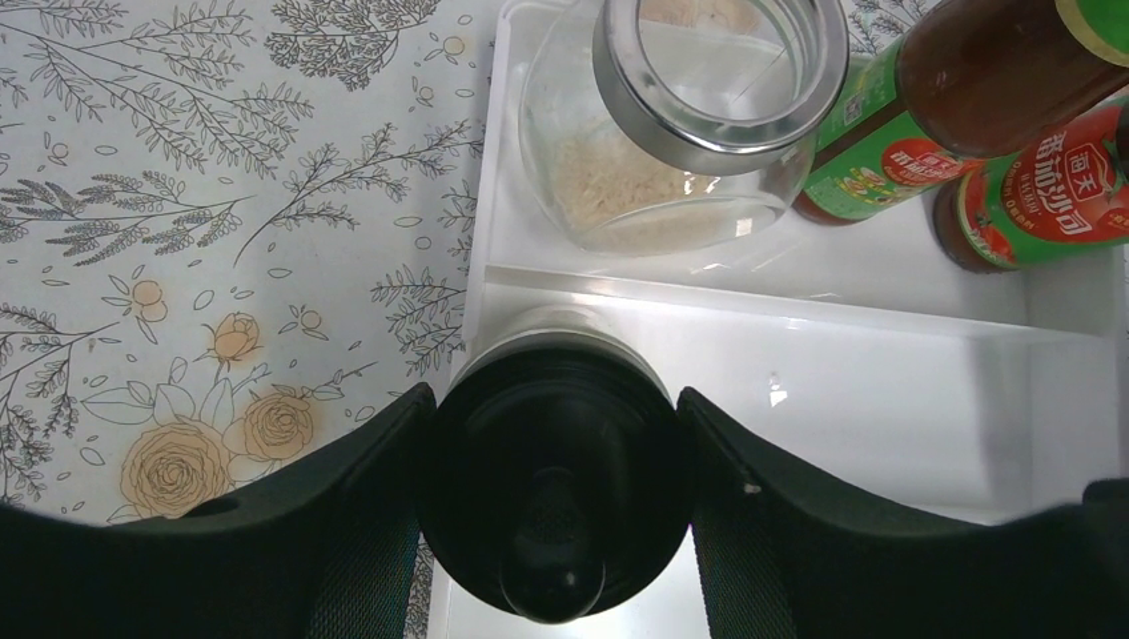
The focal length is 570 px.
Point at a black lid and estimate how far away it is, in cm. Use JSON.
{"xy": [558, 445], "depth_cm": 11.2}
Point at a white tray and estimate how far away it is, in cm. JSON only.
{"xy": [931, 376], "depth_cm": 26.2}
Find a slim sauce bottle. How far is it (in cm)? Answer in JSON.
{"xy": [1001, 67], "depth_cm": 16.8}
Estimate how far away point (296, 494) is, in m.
0.080
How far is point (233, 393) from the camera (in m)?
0.225
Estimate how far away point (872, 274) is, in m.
0.264
